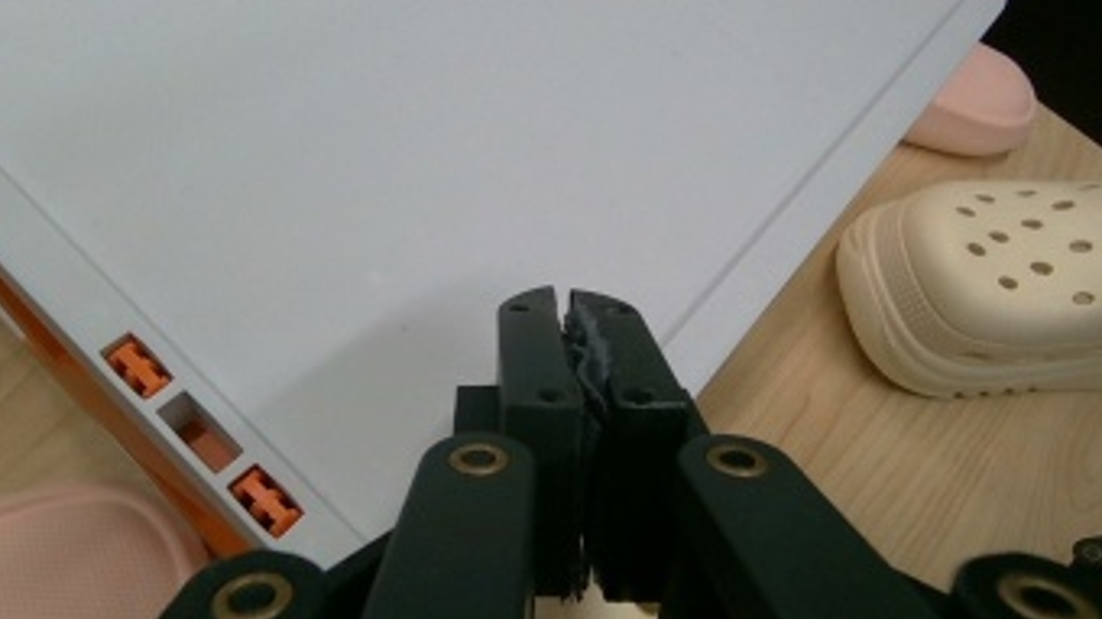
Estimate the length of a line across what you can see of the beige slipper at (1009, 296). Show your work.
Real size ≈ 10.0 cm
Endpoints: (1007, 182), (1011, 390)
Size in the image = sqrt((1011 - 1007)^2 + (390 - 182)^2) = 208 px
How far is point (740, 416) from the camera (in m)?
0.317
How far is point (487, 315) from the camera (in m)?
0.112
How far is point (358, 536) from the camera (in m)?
0.095
